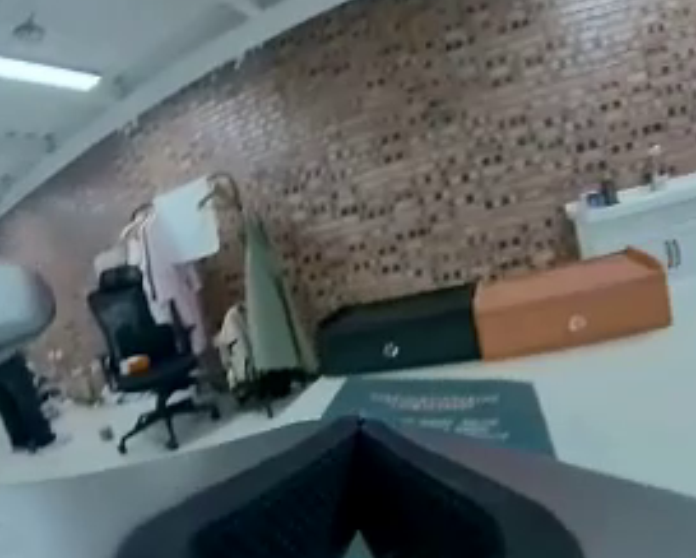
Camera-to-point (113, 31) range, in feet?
7.4

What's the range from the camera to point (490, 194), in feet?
6.6

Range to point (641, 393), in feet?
0.8

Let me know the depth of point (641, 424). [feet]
0.7

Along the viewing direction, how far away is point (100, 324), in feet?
7.5

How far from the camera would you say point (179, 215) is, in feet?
7.8

